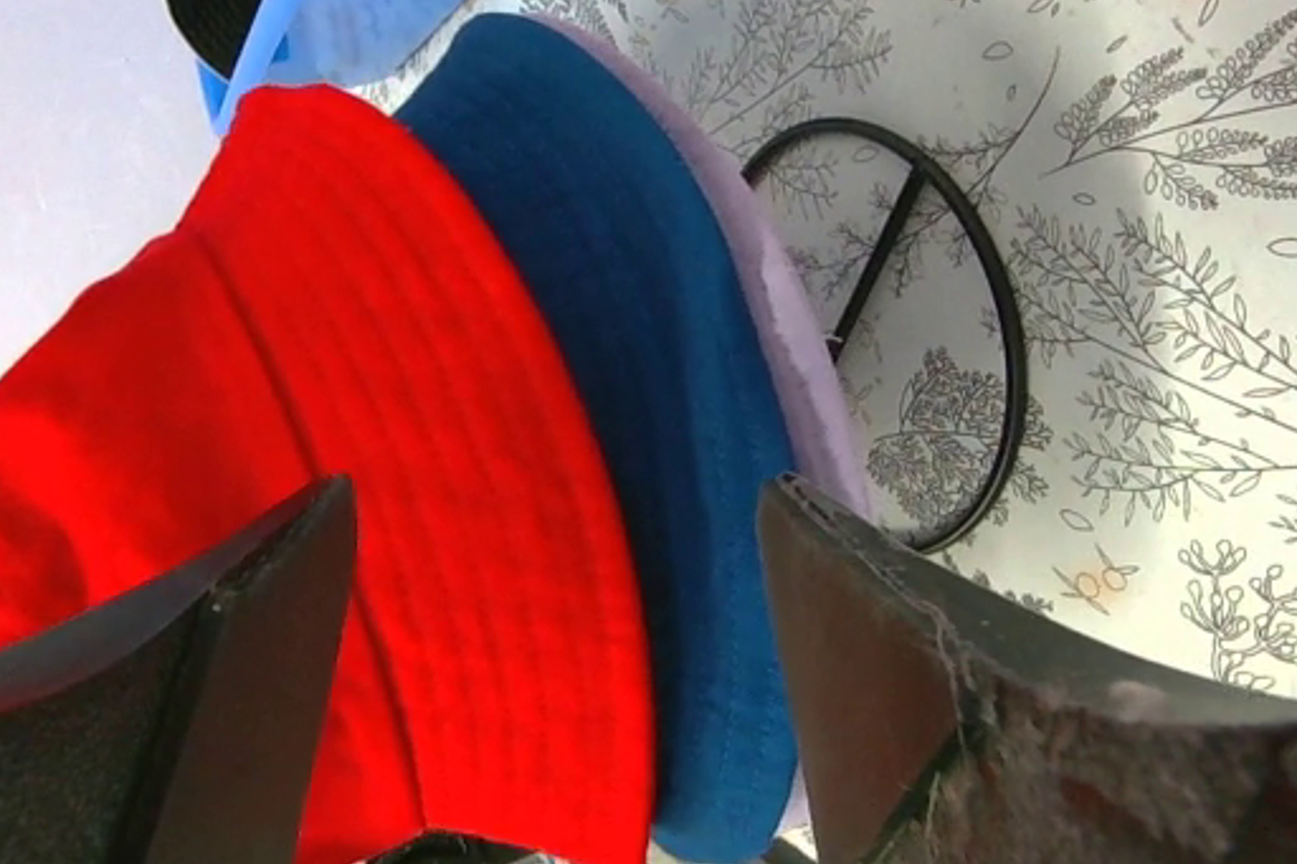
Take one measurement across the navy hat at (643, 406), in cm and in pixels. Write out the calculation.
Actual span: about 17.9 cm
Opposite edges: (503, 16), (785, 801)
Apparent span = sqrt((785 - 503)^2 + (801 - 16)^2) = 834 px
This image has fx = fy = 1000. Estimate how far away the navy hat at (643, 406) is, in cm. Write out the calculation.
Depth = focal length * actual span / apparent span = 1000 * 17.9 / 834 = 21.5 cm
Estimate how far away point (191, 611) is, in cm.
8.6
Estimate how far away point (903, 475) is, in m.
0.31
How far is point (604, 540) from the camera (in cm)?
18.3
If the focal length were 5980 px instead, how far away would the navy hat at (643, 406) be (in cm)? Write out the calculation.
Depth = focal length * actual span / apparent span = 5980 * 17.9 / 834 = 128.3 cm
